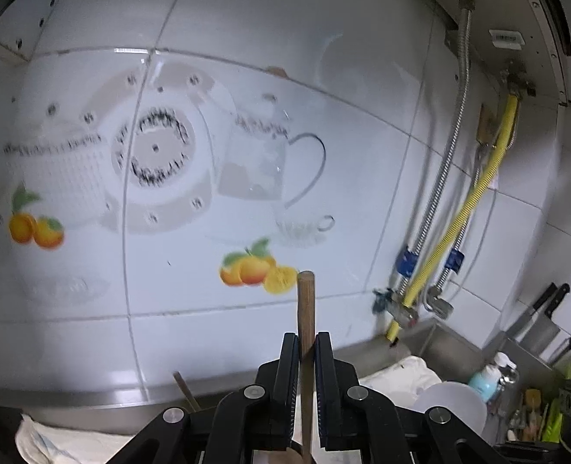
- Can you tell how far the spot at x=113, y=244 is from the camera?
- 0.211 m.
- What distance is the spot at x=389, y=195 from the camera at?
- 0.363 m.
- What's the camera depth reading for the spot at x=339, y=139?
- 0.292 m.
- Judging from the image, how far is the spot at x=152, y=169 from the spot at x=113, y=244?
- 0.076 m.
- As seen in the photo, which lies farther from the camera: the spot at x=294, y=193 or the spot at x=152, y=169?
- The spot at x=294, y=193.
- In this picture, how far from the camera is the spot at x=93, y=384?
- 0.228 m.
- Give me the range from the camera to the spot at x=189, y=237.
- 0.249 m.
